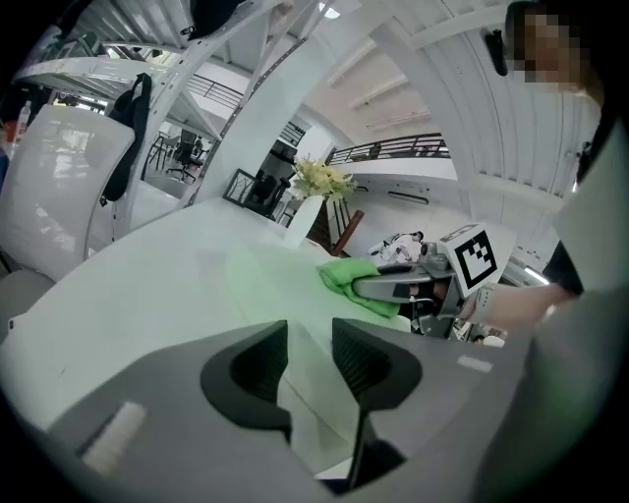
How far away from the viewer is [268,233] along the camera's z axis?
0.502 meters

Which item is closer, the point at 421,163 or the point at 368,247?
the point at 421,163

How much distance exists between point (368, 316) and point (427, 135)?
456.2cm

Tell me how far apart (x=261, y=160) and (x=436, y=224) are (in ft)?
12.725

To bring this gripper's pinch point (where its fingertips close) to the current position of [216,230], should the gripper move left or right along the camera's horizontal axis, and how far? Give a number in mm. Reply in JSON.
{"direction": "left", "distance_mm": 210}

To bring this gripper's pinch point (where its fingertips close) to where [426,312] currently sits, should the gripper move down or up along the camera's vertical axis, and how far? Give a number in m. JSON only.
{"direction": "down", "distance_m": 0.039}

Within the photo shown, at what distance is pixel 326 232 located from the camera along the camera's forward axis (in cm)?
395.4

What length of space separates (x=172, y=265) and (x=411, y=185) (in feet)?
14.344

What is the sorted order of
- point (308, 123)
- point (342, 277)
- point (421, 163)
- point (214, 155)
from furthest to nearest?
point (308, 123) > point (421, 163) > point (214, 155) > point (342, 277)

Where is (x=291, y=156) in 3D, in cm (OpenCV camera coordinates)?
(-18.4, -96.7, 140.5)

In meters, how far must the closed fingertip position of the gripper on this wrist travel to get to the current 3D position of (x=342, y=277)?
0.101

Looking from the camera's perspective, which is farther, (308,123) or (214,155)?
(308,123)

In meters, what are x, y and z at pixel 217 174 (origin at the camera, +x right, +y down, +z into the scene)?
(-0.420, -0.343, 0.579)

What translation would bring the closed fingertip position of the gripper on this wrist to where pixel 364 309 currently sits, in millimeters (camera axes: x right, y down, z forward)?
(75, 39, 95)

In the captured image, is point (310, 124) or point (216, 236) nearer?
point (216, 236)

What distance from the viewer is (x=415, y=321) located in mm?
185

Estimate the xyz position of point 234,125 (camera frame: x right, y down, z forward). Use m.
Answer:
(-0.336, -0.559, 0.512)

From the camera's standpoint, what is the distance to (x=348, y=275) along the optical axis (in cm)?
20.1

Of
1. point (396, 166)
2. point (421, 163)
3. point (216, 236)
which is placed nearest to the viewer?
point (216, 236)

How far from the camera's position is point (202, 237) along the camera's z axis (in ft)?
0.778

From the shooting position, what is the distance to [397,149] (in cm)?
313.2

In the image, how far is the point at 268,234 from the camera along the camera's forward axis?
19.47 inches

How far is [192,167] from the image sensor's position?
2.584m

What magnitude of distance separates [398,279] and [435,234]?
3845mm

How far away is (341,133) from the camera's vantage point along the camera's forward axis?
17.250 ft

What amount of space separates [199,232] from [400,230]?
4201 mm

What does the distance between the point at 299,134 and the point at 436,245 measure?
7.224 metres
